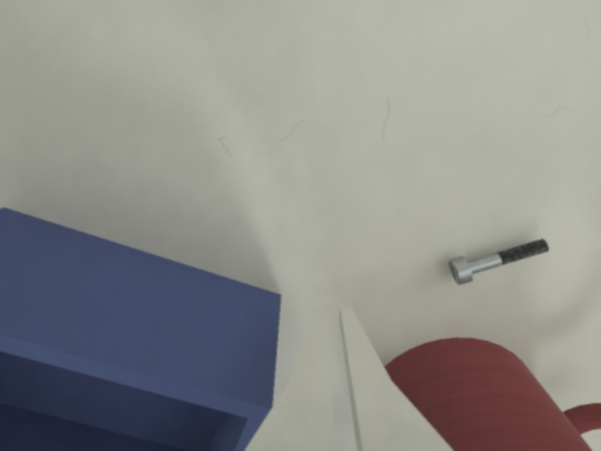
The bolt near [493, 260] lies at roughly 6.4 inches from the camera.
The spot at [157, 239] and the bolt near [493, 260] sit about 5.5 inches from each other.
Measured point to point, the spot at [534, 5] and the bin near [129, 342] are 6.9 inches apart.
Seen from the camera, the bin near [129, 342] lies at a depth of 4.7 inches.
